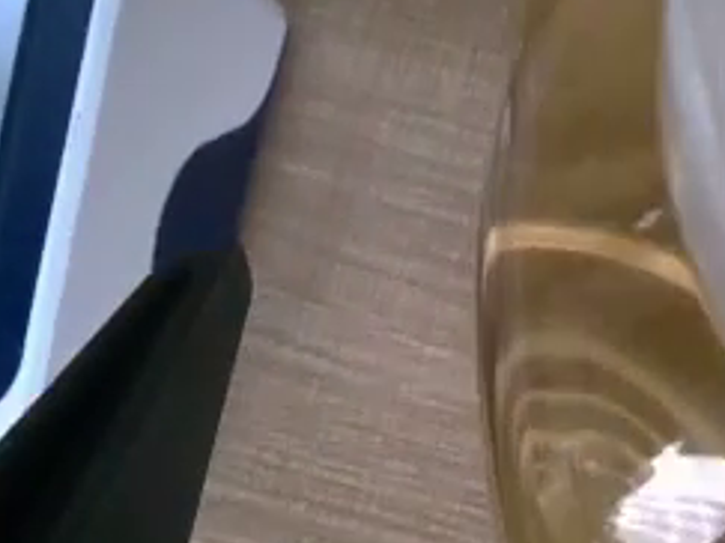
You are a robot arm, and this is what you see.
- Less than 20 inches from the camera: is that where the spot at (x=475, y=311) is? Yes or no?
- Yes
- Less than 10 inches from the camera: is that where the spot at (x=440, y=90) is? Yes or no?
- Yes
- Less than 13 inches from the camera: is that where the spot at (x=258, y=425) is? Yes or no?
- Yes
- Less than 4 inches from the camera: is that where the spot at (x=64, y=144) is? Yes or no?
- No
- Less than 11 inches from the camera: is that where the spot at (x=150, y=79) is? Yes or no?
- Yes
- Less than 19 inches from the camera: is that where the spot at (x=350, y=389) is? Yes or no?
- Yes
